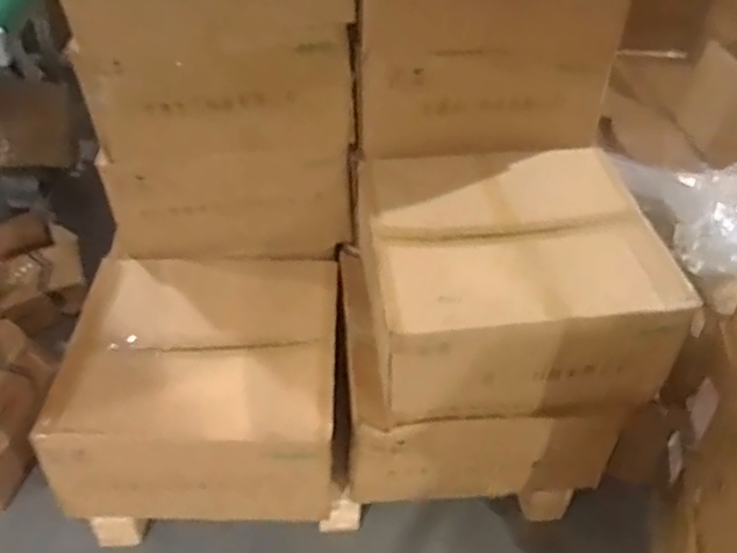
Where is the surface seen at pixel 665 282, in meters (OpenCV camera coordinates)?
(0.532, 0.011, 1.285)

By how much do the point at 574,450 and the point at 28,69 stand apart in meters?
2.111

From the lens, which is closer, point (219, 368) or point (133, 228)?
point (219, 368)

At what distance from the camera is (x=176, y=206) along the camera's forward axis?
164.0 centimetres

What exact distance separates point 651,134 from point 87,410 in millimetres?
1756

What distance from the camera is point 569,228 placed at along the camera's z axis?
147.9cm

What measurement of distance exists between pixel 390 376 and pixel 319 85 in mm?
621

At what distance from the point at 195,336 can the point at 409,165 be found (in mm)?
619

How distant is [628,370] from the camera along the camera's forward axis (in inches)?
52.38

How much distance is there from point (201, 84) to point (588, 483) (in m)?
1.186

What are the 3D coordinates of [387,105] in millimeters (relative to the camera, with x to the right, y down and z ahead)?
(41, -367, 1537)

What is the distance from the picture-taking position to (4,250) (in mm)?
2125

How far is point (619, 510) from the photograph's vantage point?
168.7 cm

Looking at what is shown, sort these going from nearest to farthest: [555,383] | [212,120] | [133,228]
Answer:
[555,383]
[212,120]
[133,228]

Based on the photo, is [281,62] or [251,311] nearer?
[281,62]

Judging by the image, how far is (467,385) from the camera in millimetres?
1346

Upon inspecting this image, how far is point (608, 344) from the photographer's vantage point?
1304 mm

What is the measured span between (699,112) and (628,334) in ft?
3.854

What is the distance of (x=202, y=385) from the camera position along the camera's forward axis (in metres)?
1.417

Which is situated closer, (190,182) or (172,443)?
(172,443)

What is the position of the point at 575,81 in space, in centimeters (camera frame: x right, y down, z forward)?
(44.5, -41.7, 153.9)

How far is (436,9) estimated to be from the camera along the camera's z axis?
1422 millimetres

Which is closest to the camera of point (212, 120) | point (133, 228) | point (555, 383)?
point (555, 383)
